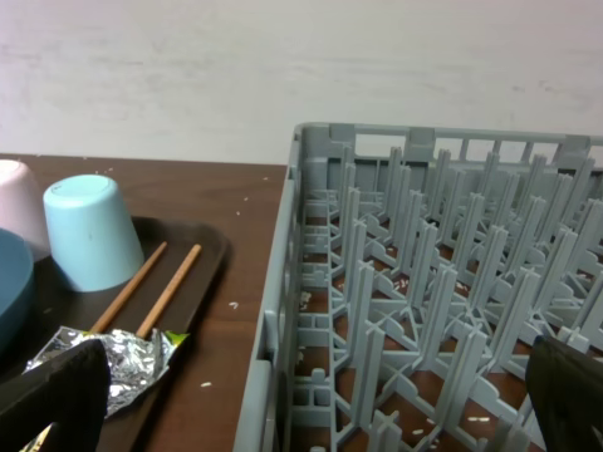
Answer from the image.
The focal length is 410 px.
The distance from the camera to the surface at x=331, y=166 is 0.47 metres.
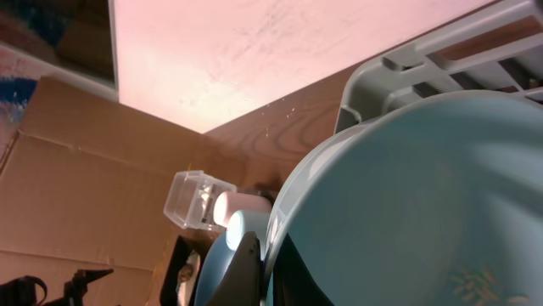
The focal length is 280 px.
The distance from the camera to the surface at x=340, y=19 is 0.35 metres.
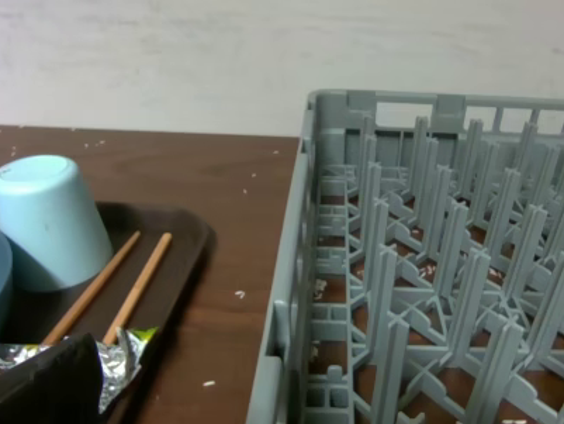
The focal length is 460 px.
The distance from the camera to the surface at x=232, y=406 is 0.27 metres.
